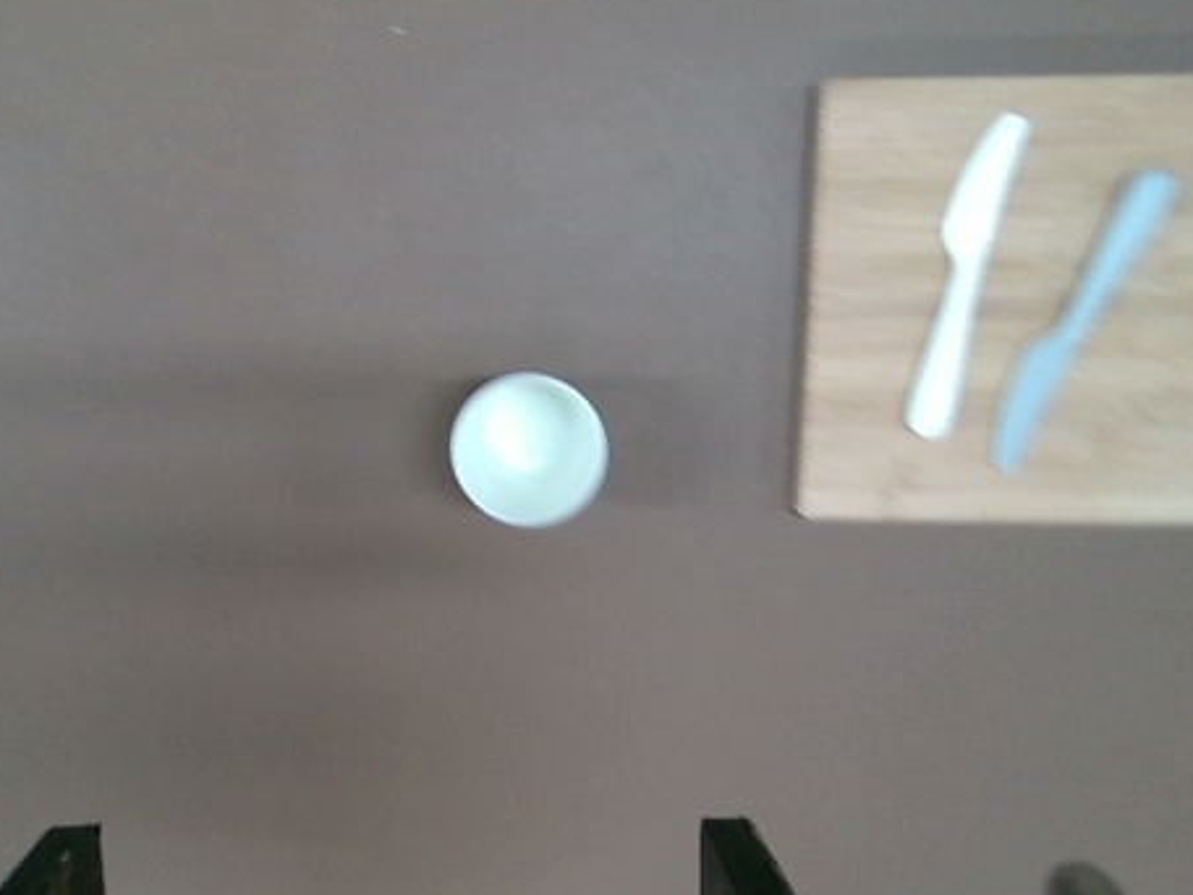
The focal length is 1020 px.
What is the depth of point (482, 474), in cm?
55.7
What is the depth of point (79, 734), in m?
0.648
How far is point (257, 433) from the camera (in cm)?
60.2
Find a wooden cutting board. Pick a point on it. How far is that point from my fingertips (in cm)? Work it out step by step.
Where the fingertips would meet: at (402, 836), depth ≈ 16.4 cm
Wooden cutting board: at (1157, 435), depth ≈ 56.0 cm
Forward = object depth - fingertip depth = 56.0 - 16.4 = 39.6 cm
Right of the fingertips ≈ 39.5 cm
Down from the fingertips ≈ -7.7 cm
Distance = √(forward² + right² + down²) = √(39.6² + 39.5² + (-7.7)²) = 56.5 cm
